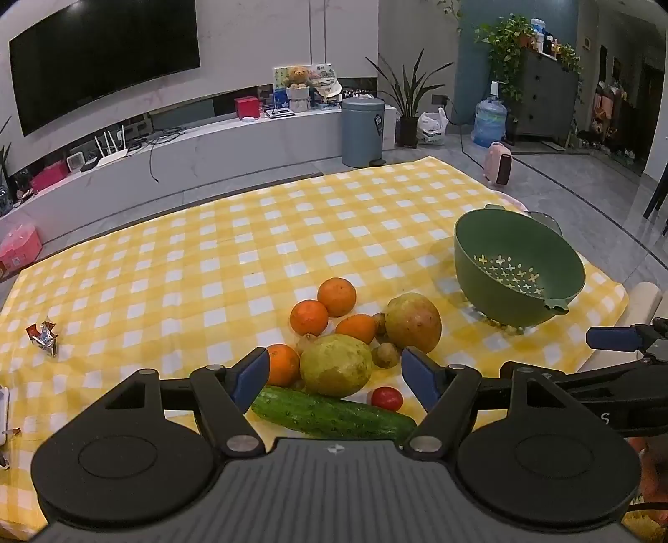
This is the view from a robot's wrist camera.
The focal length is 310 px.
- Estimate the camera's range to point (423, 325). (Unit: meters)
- Approximately 0.31 metres.
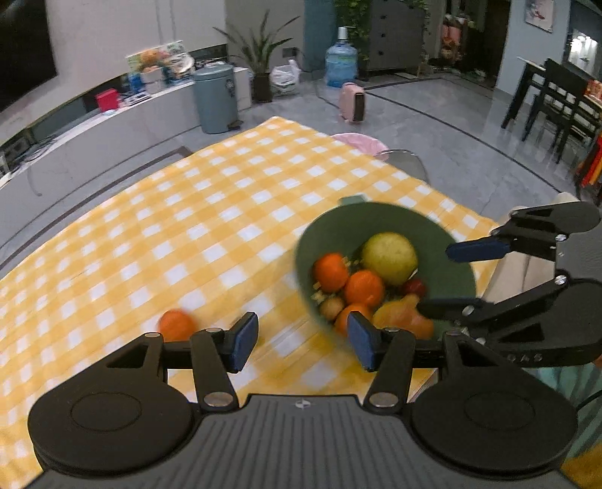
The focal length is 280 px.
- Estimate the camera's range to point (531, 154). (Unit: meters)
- Approximately 1.61 metres.
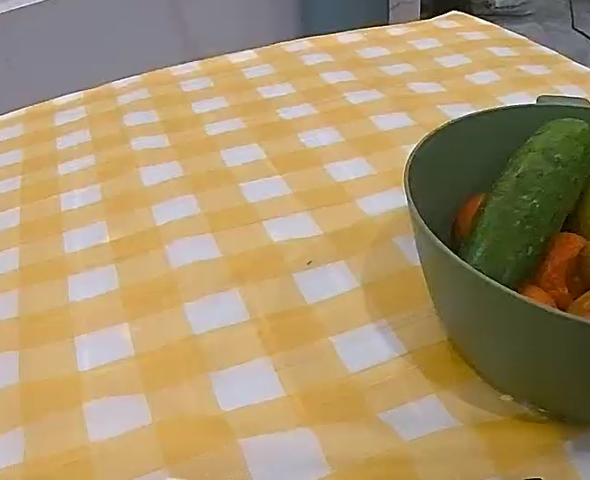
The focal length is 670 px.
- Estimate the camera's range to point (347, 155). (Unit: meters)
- Approximately 0.49 metres.
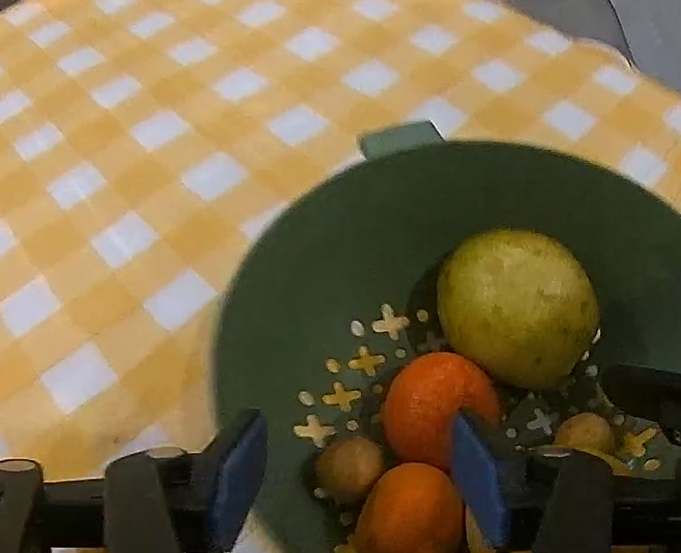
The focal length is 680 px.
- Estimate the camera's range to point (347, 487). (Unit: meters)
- Approximately 0.25 metres.
